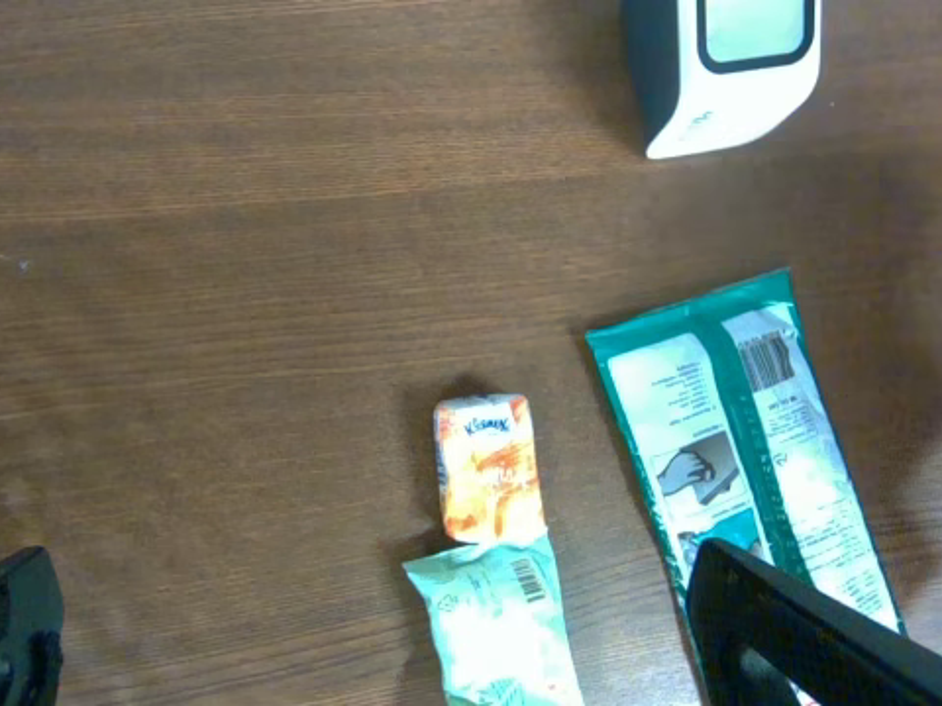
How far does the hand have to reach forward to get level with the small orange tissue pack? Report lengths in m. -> 0.225 meters.
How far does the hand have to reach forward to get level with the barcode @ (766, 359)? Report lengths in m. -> 0.276 meters.
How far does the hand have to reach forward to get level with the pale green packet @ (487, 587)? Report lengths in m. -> 0.176 meters.
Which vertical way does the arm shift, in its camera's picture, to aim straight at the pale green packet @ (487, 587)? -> Down.
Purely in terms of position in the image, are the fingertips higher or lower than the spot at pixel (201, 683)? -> Higher.
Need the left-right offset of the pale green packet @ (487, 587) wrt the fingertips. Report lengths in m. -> Right: 0.058 meters.
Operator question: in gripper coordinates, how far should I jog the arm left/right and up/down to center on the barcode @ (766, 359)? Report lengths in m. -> Right: 0.237 meters and down: 0.101 meters.
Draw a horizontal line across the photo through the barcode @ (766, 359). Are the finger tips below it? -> Yes.
